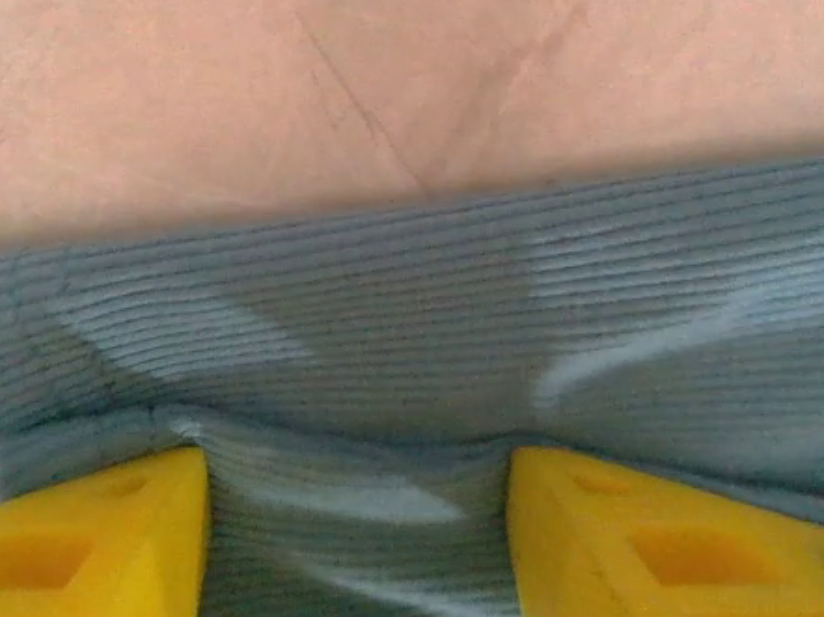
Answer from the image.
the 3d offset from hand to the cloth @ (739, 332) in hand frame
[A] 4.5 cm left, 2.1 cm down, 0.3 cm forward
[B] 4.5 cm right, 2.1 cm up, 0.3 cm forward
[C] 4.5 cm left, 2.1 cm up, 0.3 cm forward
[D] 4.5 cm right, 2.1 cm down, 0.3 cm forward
B
